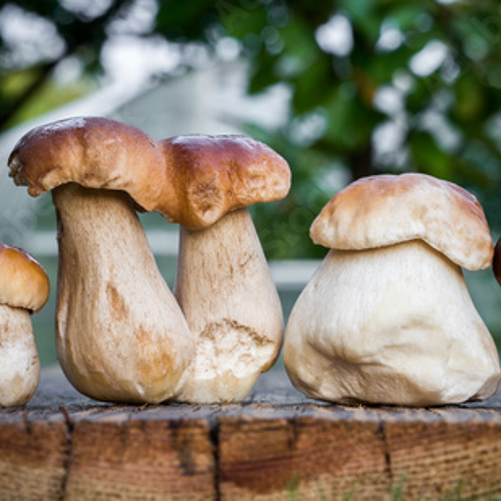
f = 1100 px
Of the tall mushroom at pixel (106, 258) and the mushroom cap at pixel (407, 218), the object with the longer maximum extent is the tall mushroom.
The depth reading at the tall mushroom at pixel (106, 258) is 51.5 cm.
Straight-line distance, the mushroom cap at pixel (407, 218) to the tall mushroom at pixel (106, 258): 14.2 cm.
